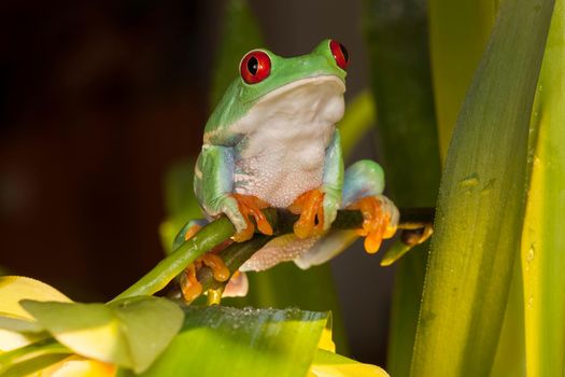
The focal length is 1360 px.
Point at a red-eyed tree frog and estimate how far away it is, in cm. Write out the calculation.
Pixel: (285, 165)
Edges: (242, 294), (296, 57)
Apparent size = sqrt((296 - 242)^2 + (294 - 57)^2) = 243 px
True size: about 5.4 cm
Depth = focal length * true size / apparent size = 1360 * 5.4 / 243 = 30.2 cm
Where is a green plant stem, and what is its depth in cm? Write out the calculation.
Pixel: (227, 232)
Edges: (115, 298), (432, 210)
Apparent size = sqrt((432 - 115)^2 + (298 - 210)^2) = 329 px
True size: about 5.8 cm
Depth = focal length * true size / apparent size = 1360 * 5.8 / 329 = 24.0 cm
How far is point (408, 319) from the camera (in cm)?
33.2
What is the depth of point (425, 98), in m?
0.347
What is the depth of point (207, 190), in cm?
29.4
